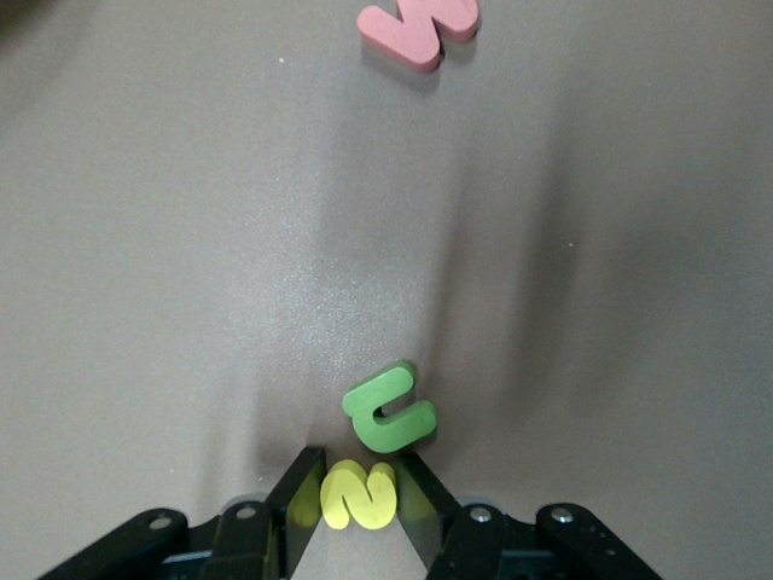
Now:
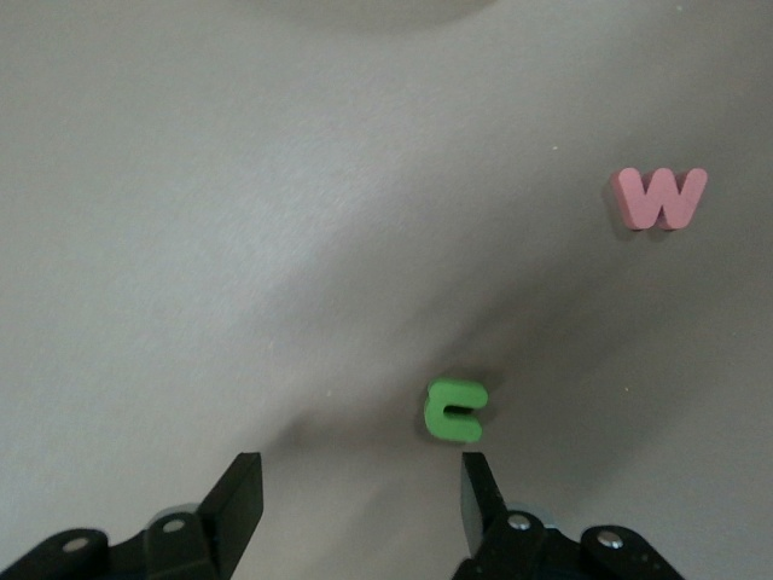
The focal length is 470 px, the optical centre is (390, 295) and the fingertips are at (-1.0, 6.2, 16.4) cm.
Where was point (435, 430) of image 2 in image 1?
[377, 445]
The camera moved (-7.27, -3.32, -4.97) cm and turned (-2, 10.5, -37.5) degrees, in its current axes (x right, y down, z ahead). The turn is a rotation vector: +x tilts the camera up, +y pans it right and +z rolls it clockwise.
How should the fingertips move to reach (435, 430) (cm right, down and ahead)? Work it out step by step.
Match in image 1: (377, 445)
Lens distortion: small
Without the rotation = (377, 445) rotated by (2, -10.5, 37.5) degrees = (209, 366)
Shift in x = 209 - 435 = -226 px
Pixels from centre = 209 - 390 = -181 px
Depth = (focal length * move right - pixels from centre * move ahead) / shift = (470 * (-7.27) - (-181) * (-4.97)) / (-226) = (-3416.9 - 899.57) / (-226) = -4316.47 / (-226) = 19.1 cm
Right of the camera = (x - centre x) * depth / focal length = (435 - 390) * 19.1 / 470 = 1.8 cm
Down from the camera = (y - centre y) * depth / focal length = (430 - 295) * 19.1 / 470 = 5.5 cm
From the fingertips = (right, down, depth) - fingertips = (1.8, 5.5, 19.1) - (-1.0, 6.2, 16.4) = (2.8, -0.7, 2.7) cm
Between the fingers? no
